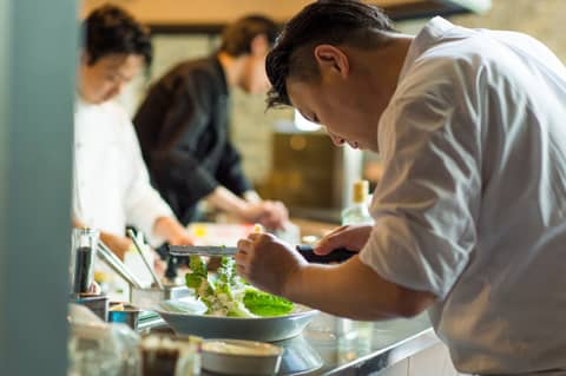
Give the depth of the food container at (94, 304) relative to the camera.
[A] 4 ft
[B] 8 ft
Answer:
[B] 8 ft
Depth estimate for the chef in white jacket at (116, 140), please.
[A] 13 ft
[B] 27 ft
Answer:
[A] 13 ft
Along the viewing direction, how far away is the white plate at (232, 324)?
[A] 8 ft
[B] 16 ft
Answer:
[A] 8 ft
Estimate the distance from the camera to the small glass jar at (83, 259).
[A] 8 ft
[B] 4 ft
[C] 6 ft
Answer:
[A] 8 ft
I'm trying to tell which is farther from the camera, the surface at (367, 311) or the surface at (514, 11).
[A] the surface at (514, 11)
[B] the surface at (367, 311)
Answer:
[A] the surface at (514, 11)
What distance is the surface at (165, 91) from the camera at?
[A] 32 ft
[B] 7 ft
[C] 15 ft
[D] 70 ft
Answer:
[C] 15 ft
Need depth of the surface at (37, 230) from the camera.
[A] 3 ft
[B] 6 ft
Answer:
[B] 6 ft
